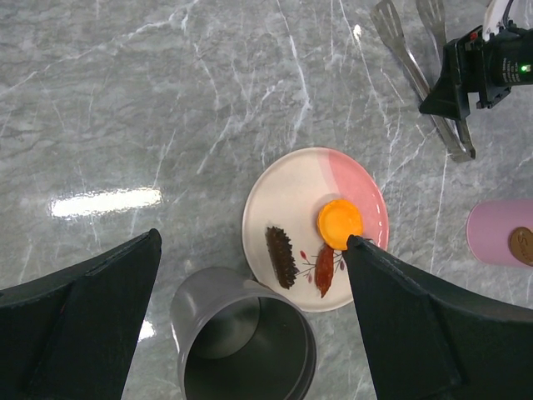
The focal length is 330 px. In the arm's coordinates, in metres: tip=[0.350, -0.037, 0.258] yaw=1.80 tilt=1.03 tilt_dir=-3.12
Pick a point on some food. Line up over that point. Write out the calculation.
Food: at (278, 242)
Going straight down, the gripper lands at: (192, 239)
Error right in the image: about 0.096 m
Error up in the image: about -0.001 m
Image right, in the arm's axes = (cos(yaw), sin(yaw)) = (cos(1.80), sin(1.80)) = (-0.227, 0.974)
Image up, in the arm's axes = (-sin(yaw), cos(yaw)) = (-0.974, -0.227)
Move = error right * image right + error up * image up = 0.096 * (-0.227, 0.974) + (-0.001) * (-0.974, -0.227) = (-0.021, 0.094) m
Target = tip + move = (0.350, -0.037) + (-0.021, 0.094) = (0.329, 0.057) m
Distance to move = sqrt((-0.021)^2 + 0.094^2) = 0.096 m
Lined up already (within 0.02 m)? 0.096 >= 0.02, so no
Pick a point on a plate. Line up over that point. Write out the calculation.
Plate: at (311, 177)
Going straight down, the gripper lands at: (192, 239)
Error right in the image: about 0.148 m
Error up in the image: about 0.083 m
Image right, in the arm's axes = (cos(yaw), sin(yaw)) = (cos(1.80), sin(1.80)) = (-0.227, 0.974)
Image up, in the arm's axes = (-sin(yaw), cos(yaw)) = (-0.974, -0.227)
Move = error right * image right + error up * image up = 0.148 * (-0.227, 0.974) + 0.083 * (-0.974, -0.227) = (-0.114, 0.125) m
Target = tip + move = (0.350, -0.037) + (-0.114, 0.125) = (0.236, 0.088) m
Distance to move = sqrt((-0.114)^2 + 0.125^2) = 0.169 m
Lined up already (within 0.02 m)? 0.169 >= 0.02, so no
